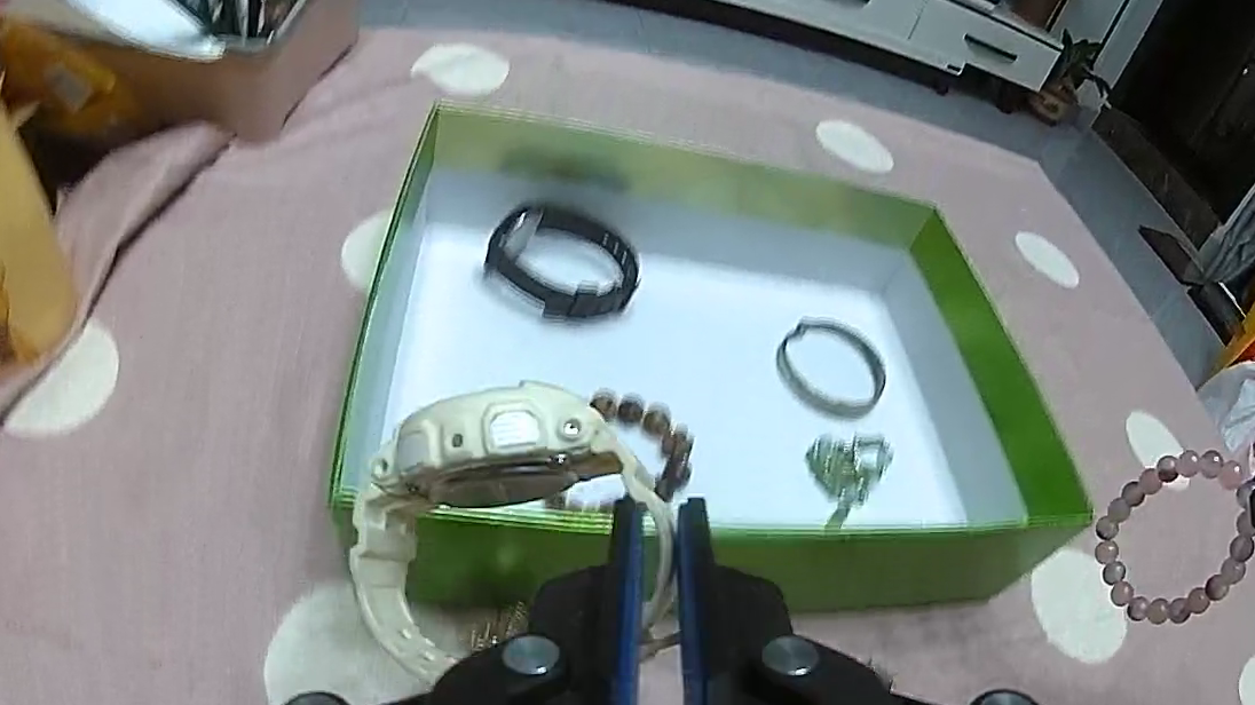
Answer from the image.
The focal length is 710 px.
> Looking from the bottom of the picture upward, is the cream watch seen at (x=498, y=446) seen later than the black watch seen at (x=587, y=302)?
no
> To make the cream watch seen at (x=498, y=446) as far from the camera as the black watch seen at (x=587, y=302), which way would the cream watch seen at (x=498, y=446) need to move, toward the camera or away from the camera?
away from the camera
